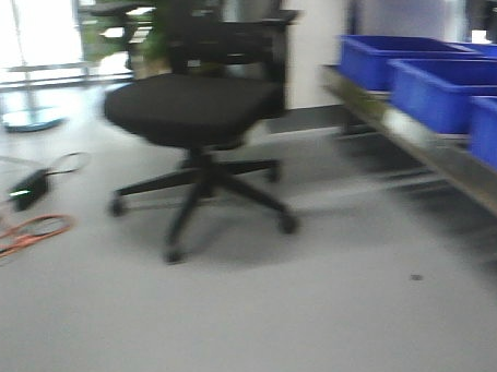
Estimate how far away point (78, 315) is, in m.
1.485
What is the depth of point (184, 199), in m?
2.045
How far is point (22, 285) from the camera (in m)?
1.614
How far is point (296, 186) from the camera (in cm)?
216.5
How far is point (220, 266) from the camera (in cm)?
167.4
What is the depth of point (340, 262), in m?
1.674
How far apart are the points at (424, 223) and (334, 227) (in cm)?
30.8
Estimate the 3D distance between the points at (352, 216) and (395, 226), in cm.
17.9
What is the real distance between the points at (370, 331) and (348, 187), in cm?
81.2
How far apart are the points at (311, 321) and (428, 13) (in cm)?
170.3
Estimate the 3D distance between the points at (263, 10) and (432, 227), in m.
0.950
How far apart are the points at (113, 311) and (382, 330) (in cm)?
73.6
